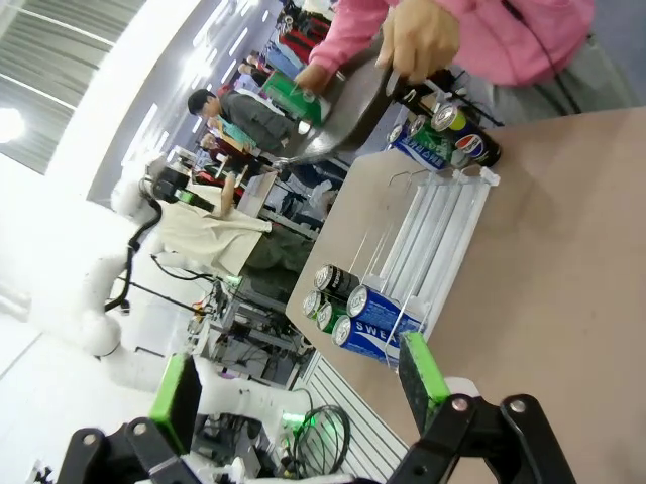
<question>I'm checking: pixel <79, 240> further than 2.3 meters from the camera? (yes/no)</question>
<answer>yes</answer>
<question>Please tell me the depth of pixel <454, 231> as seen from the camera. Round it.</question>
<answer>0.6 meters</answer>
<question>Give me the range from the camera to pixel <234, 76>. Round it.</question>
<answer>4.9 meters</answer>
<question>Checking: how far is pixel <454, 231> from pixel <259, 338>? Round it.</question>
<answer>2.4 meters</answer>
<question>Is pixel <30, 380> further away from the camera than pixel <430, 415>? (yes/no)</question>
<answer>yes</answer>
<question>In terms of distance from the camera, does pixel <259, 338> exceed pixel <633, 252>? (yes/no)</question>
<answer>yes</answer>
